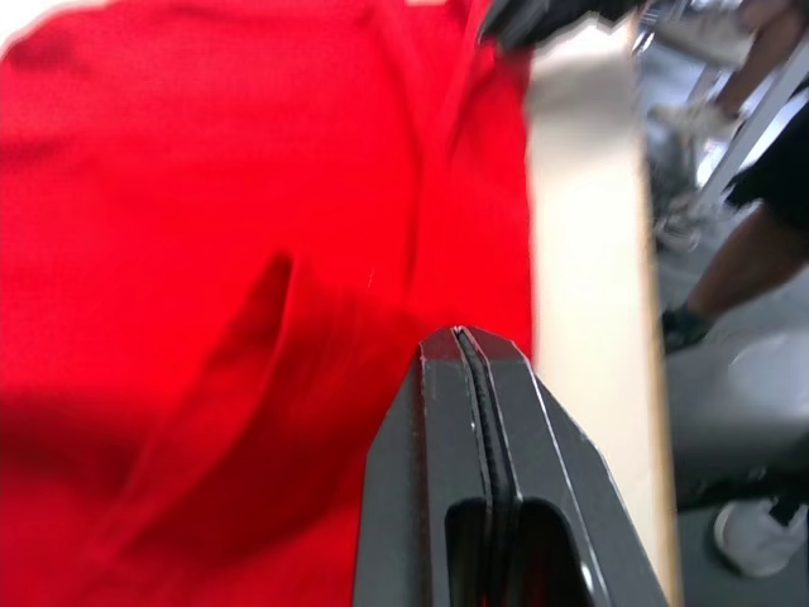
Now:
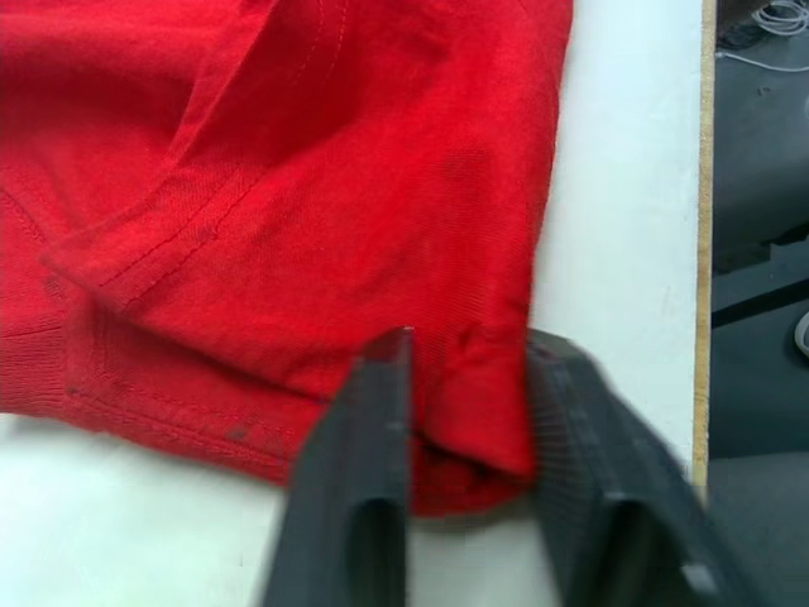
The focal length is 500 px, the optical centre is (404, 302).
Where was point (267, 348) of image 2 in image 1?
out of view
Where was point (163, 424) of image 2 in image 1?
out of view
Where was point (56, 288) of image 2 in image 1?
out of view
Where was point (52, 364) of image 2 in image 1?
out of view
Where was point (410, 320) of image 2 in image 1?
out of view
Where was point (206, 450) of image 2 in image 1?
out of view
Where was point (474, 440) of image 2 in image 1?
out of view
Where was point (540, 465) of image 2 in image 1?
on the gripper
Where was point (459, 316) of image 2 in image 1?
out of view
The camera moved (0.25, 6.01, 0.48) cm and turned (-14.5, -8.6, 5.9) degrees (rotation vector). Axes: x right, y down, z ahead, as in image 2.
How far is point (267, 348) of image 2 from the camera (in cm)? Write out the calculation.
In image 1: out of view, so can't triangulate
Estimated depth ≈ 9.4 cm
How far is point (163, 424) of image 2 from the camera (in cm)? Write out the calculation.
In image 1: out of view, so can't triangulate
Estimated depth ≈ 9.3 cm
